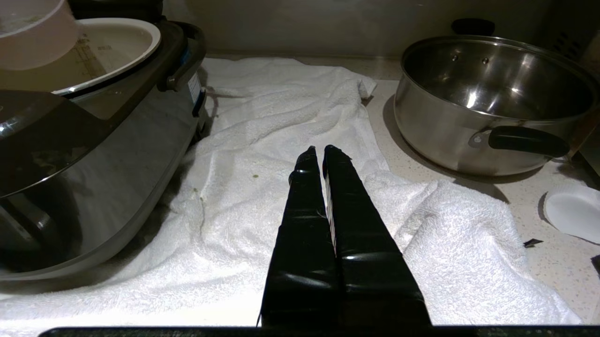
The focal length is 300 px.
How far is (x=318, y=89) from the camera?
52.1 centimetres

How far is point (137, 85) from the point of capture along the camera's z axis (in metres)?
0.27

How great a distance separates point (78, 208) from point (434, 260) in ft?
1.02

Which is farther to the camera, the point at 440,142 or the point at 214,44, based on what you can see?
the point at 214,44

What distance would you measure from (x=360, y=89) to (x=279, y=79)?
0.481 ft

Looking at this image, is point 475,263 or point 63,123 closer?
point 63,123

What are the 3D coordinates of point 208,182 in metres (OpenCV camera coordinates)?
(-0.118, 0.015, 0.386)

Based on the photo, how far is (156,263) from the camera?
313mm

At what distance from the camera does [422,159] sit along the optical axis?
42.6 centimetres

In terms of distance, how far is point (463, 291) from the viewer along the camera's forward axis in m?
0.27

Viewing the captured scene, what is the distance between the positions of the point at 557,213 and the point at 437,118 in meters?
0.19

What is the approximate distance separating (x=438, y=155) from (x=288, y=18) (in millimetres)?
400

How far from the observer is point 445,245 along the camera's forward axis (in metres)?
0.29

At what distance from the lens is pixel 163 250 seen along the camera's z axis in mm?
322

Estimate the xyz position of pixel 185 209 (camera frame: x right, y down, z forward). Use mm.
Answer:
(-135, 46, 355)

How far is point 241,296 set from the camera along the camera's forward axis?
0.28m

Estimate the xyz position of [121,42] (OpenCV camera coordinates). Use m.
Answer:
(-0.228, -0.162, 0.381)

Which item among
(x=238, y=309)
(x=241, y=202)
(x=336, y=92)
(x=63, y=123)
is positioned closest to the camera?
(x=63, y=123)

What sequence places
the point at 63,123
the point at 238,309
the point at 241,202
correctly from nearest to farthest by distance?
the point at 63,123 → the point at 238,309 → the point at 241,202

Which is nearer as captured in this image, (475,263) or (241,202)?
(475,263)

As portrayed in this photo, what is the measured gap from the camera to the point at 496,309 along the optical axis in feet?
0.84

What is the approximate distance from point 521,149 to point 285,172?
261 mm

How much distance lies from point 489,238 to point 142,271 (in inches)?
13.62
